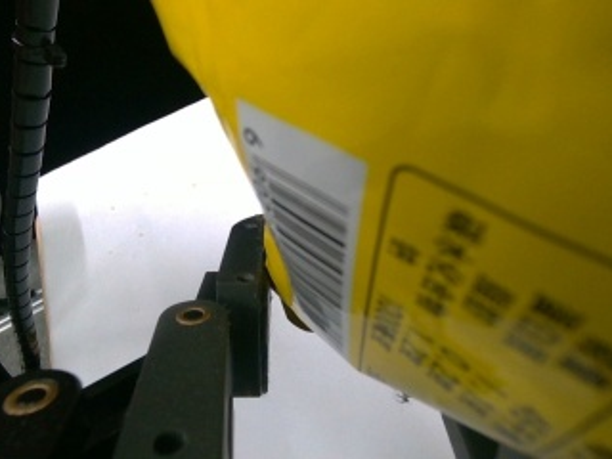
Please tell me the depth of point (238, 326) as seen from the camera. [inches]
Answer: 3.4 in
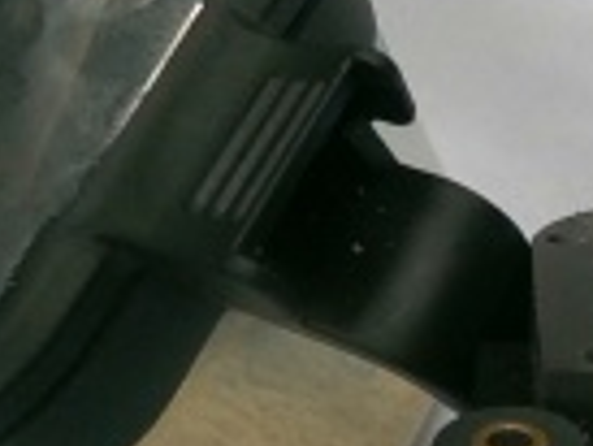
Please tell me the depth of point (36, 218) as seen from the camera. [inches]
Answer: 3.9 in
